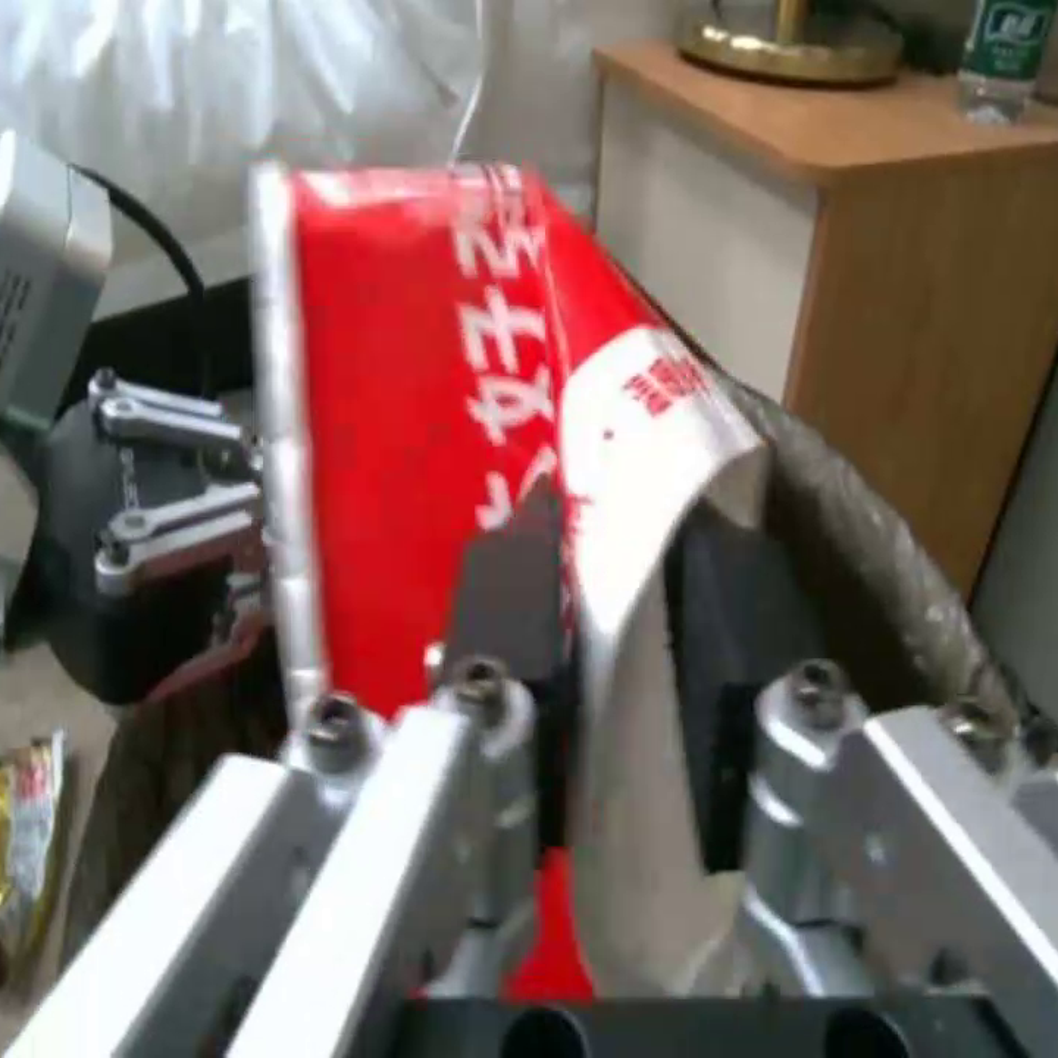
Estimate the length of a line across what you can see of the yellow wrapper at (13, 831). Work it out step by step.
Real span ≈ 20.1 cm
Edges: (6, 981), (17, 748)
Span in pixels = √((17 - 6)² + (981 - 748)²) = 233 px
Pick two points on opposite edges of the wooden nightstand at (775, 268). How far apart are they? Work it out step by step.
Real span ≈ 46.8 cm
Edges: (597, 208), (1049, 362)
Span in pixels = √((1049 - 597)² + (362 - 208)²) = 478 px
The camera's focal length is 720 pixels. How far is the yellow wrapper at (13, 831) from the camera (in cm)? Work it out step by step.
Depth = focal length · real span / span in pixels = 720 · 20.1 / 233 = 62.1 cm
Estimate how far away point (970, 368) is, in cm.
62.4
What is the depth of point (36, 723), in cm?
72.5
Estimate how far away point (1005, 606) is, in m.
0.761
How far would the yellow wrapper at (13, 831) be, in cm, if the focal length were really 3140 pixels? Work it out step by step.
Depth = focal length · real span / span in pixels = 3140 · 20.1 / 233 = 270.9 cm
